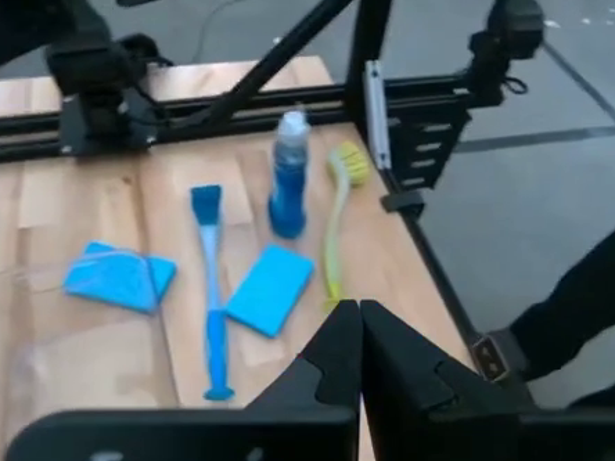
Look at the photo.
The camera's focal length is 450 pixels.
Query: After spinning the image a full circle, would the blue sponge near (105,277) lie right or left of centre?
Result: left
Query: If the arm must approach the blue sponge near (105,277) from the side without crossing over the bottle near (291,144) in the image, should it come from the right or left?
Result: left
